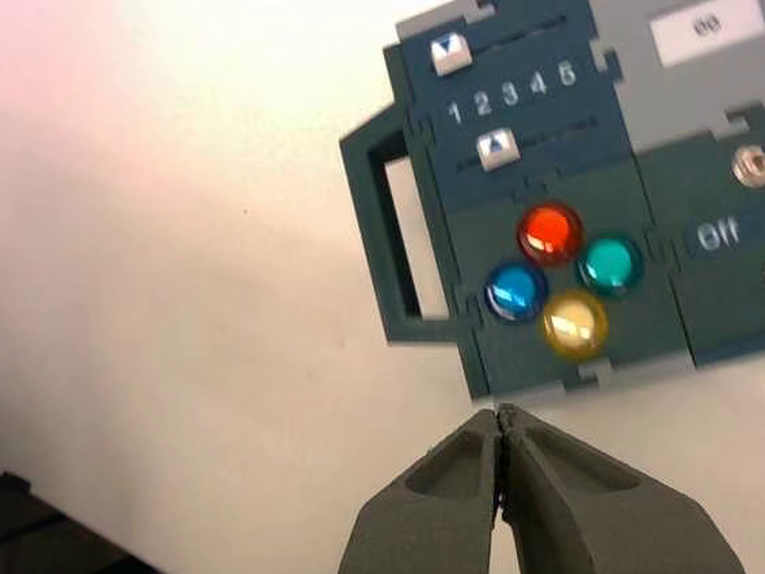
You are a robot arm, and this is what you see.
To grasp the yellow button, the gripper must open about 3 cm.
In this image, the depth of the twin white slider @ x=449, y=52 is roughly 29 cm.
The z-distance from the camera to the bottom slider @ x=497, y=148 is 28 cm.
